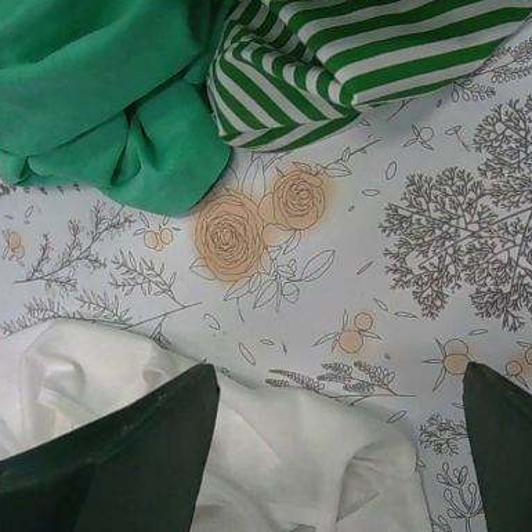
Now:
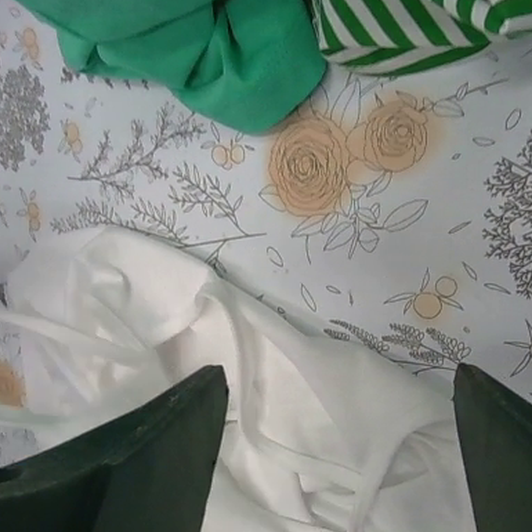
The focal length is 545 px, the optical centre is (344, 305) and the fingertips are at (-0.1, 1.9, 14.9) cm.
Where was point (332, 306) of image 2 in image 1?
[268, 357]
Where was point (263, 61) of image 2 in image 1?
[174, 153]
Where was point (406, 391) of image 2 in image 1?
[346, 422]
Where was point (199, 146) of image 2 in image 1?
[131, 234]
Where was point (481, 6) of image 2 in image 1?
[335, 86]
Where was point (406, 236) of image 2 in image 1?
[322, 284]
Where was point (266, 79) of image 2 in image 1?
[179, 168]
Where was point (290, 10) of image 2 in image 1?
[192, 108]
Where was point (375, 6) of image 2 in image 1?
[258, 96]
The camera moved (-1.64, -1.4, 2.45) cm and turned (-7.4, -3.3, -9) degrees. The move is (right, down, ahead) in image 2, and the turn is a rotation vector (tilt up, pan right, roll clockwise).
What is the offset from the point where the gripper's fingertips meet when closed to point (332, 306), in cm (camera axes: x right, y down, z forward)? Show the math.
In image 1: (268, 357)
Lens distortion: small
Corrected for the turn = (268, 357) rotated by (7.4, 3.3, 9) degrees = (298, 277)
Shift in x = 298 - 332 = -34 px
Pixels from centre = 298 - 344 = -46 px
Depth = (focal length * move right - pixels from centre * move ahead) / shift = (545 * (-1.64) - (-46) * 2.45) / (-34) = (-893.8 - (-112.7)) / (-34) = -781.1 / (-34) = 23.0 cm
Right of the camera = (x - centre x) * depth / focal length = (332 - 344) * 23.0 / 545 = -0.5 cm
Down from the camera = (y - centre y) * depth / focal length = (306 - 305) * 23.0 / 545 = 0.0 cm
From the fingertips = (right, down, depth) - fingertips = (-0.5, 0.0, 23.0) - (-0.1, 1.9, 14.9) = (-0.4, -1.9, 8.1) cm
If I closed now, would that point be between the fingertips? no
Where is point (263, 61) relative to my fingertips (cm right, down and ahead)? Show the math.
In image 1: (174, 153)
Lens distortion: small
Corrected for the turn = (174, 153) rotated by (7.4, 3.3, 9) degrees = (233, 53)
Shift in x = 233 - 263 = -30 px
Pixels from centre = 233 - 344 = -111 px
Depth = (focal length * move right - pixels from centre * move ahead) / shift = (545 * (-1.64) - (-111) * 2.45) / (-30) = (-893.8 - (-271.95)) / (-30) = -621.85 / (-30) = 20.7 cm
Right of the camera = (x - centre x) * depth / focal length = (263 - 344) * 20.7 / 545 = -3.1 cm
Down from the camera = (y - centre y) * depth / focal length = (61 - 305) * 20.7 / 545 = -9.3 cm
From the fingertips = (right, down, depth) - fingertips = (-3.1, -9.3, 20.7) - (-0.1, 1.9, 14.9) = (-3.0, -11.2, 5.8) cm
If I closed now, would that point be between the fingertips? no
